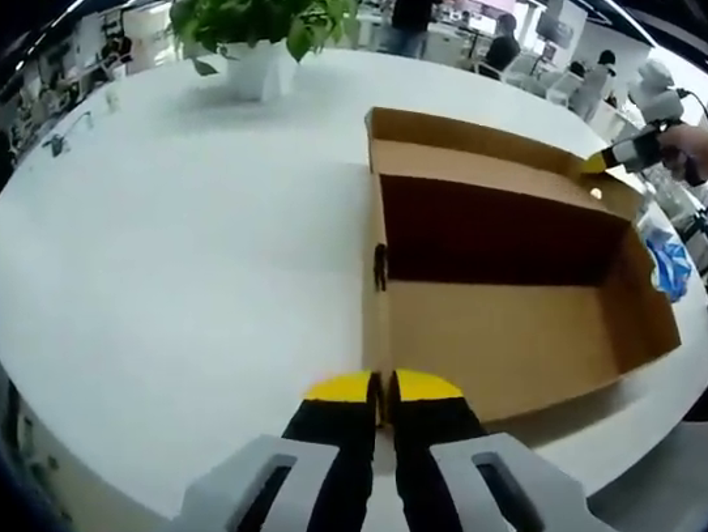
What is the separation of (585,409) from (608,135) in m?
4.855

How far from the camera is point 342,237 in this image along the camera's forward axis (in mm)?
262

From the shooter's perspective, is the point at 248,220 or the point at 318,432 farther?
the point at 248,220

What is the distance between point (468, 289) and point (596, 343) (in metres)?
0.158

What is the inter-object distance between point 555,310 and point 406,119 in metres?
0.265

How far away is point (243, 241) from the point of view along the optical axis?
25.0cm

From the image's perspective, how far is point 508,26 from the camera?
152.5 cm

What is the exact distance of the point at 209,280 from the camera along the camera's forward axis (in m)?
0.223

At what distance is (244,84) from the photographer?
419mm

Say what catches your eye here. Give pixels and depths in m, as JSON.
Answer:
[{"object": "shoe box", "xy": [506, 336], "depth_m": 0.200}]

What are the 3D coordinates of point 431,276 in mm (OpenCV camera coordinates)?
(68, 9, 234)

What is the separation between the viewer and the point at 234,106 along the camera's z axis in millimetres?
432

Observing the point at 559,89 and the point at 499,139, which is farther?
the point at 559,89

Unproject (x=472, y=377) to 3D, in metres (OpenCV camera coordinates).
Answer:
(0.085, 0.084, 0.179)

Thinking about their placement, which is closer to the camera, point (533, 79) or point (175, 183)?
point (175, 183)

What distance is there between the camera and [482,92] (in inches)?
24.89

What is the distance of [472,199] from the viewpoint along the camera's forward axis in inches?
7.17

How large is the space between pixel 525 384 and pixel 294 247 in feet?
0.760
